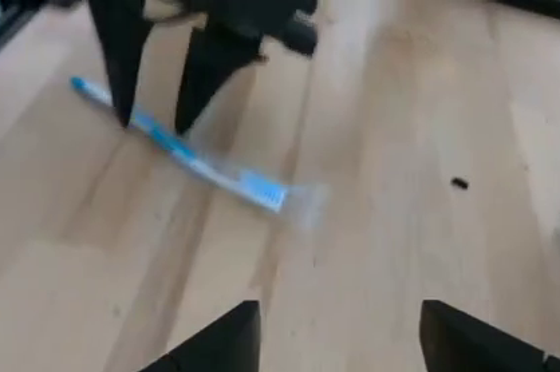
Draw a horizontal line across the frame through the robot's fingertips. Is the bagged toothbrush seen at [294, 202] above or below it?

above

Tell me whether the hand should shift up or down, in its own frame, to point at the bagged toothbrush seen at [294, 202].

down

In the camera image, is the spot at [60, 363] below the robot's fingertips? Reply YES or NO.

YES

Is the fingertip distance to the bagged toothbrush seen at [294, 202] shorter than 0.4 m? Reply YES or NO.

YES

